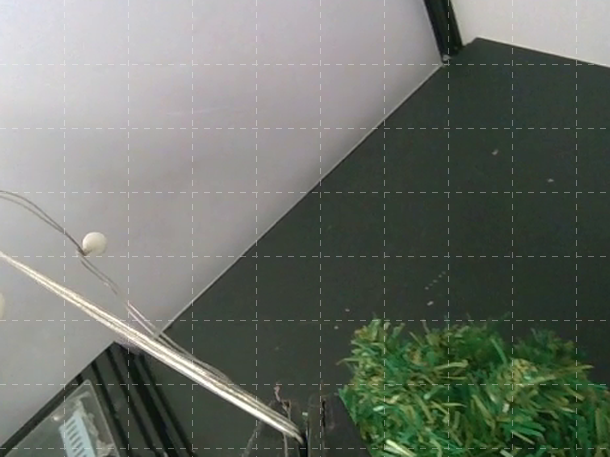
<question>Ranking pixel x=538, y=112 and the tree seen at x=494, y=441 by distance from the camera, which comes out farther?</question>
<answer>pixel x=538, y=112</answer>
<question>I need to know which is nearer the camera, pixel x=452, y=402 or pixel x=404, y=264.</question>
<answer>pixel x=452, y=402</answer>
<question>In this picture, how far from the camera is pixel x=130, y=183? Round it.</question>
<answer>27 inches</answer>
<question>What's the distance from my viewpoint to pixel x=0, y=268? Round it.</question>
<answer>25 inches</answer>
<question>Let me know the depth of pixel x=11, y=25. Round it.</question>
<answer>21 inches</answer>
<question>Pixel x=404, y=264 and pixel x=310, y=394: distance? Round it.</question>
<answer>8 inches</answer>
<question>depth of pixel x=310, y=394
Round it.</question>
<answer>23 inches</answer>
